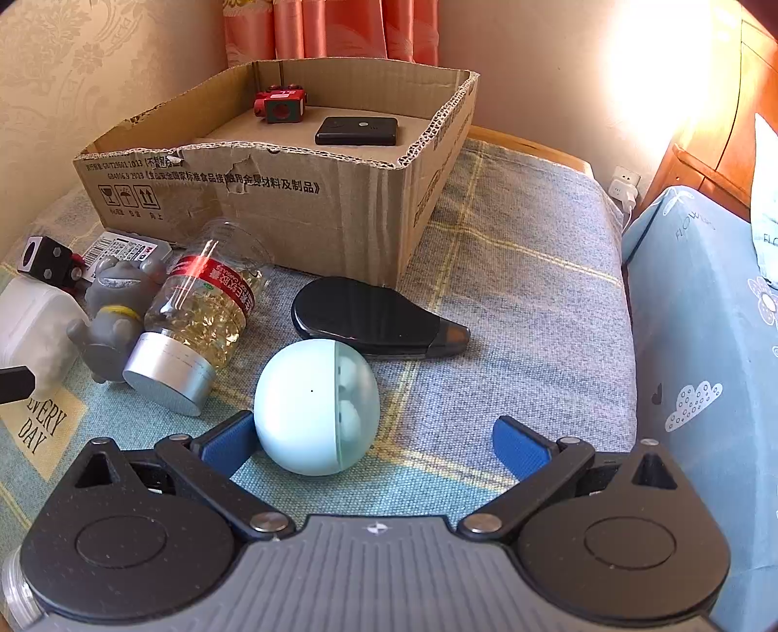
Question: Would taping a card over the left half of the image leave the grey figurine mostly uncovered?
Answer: no

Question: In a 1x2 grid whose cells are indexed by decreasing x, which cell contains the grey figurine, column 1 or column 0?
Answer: column 1

